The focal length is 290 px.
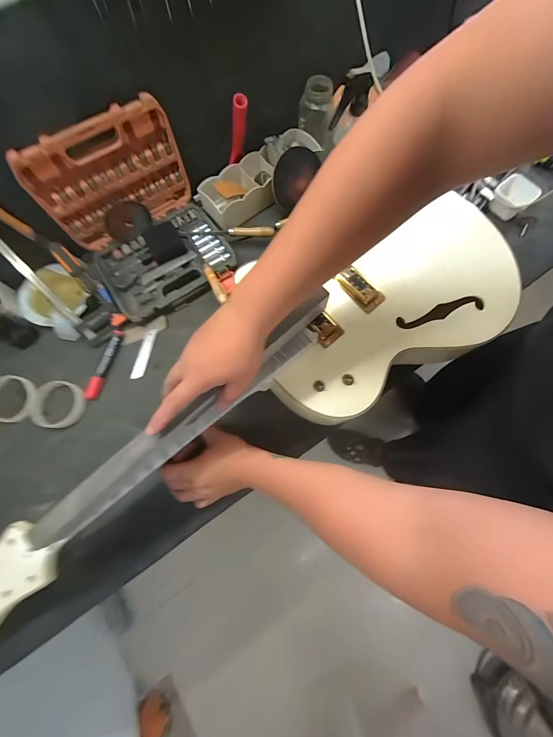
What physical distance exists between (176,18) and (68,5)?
0.132 metres

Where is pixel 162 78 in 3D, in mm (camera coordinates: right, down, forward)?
(-181, -460, 456)

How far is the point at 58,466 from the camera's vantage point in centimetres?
49.6

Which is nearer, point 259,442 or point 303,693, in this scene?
point 259,442

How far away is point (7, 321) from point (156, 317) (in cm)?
25.1

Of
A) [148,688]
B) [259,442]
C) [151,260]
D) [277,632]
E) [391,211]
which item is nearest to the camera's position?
[391,211]

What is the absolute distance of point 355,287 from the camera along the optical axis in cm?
46.0

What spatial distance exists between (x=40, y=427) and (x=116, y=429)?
13.2 cm

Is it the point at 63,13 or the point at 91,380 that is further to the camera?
the point at 91,380

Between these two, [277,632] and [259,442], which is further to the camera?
[277,632]

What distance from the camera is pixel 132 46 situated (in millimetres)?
408

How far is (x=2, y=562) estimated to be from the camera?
400 mm

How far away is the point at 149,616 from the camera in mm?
1085

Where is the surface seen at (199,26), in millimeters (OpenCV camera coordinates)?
(-112, -500, 419)

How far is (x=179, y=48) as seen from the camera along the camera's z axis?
1.401 ft

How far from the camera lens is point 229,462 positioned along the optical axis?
42.5 cm

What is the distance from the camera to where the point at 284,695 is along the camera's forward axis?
3.520ft

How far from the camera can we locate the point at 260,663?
1.126 metres

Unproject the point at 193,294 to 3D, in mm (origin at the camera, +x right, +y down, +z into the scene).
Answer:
(-169, -151, 584)

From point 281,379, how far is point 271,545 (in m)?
1.280

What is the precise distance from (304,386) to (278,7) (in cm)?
61.1

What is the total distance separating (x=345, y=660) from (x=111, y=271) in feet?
5.369

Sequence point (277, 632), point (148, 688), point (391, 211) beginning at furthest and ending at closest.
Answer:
point (277, 632) > point (148, 688) > point (391, 211)
